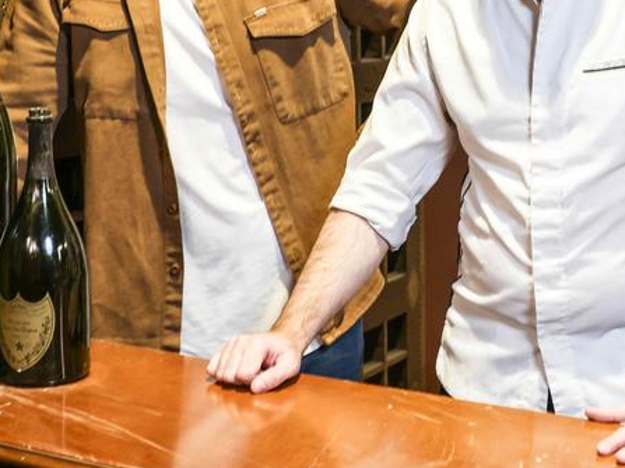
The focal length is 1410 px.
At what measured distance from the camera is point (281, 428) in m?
1.61

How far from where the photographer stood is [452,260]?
4.45m

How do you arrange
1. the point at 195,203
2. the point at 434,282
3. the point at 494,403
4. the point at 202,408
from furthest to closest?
the point at 434,282 → the point at 195,203 → the point at 494,403 → the point at 202,408

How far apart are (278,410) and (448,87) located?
599 mm

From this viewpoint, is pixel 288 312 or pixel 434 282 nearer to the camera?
pixel 288 312

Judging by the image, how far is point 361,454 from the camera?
4.94ft

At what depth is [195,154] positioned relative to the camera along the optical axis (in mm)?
2614

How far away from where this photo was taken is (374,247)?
2063 mm

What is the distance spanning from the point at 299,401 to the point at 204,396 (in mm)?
118

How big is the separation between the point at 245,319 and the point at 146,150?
356 millimetres

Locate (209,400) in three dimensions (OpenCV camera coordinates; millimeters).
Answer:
(-119, 195, 1729)

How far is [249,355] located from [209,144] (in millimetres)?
900

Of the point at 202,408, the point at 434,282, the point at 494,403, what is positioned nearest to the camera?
the point at 202,408

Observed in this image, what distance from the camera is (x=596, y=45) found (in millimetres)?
1907

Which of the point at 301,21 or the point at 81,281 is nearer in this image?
the point at 81,281

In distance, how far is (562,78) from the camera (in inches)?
75.8

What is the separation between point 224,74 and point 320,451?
1.19 m

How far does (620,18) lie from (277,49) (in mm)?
893

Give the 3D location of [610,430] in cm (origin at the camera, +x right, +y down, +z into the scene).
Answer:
(33, 22, 155)

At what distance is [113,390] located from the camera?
5.82ft

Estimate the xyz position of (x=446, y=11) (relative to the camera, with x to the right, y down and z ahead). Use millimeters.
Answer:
(195, -326, 2060)

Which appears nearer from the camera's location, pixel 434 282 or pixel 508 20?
pixel 508 20

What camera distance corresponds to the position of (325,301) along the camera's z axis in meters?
1.95
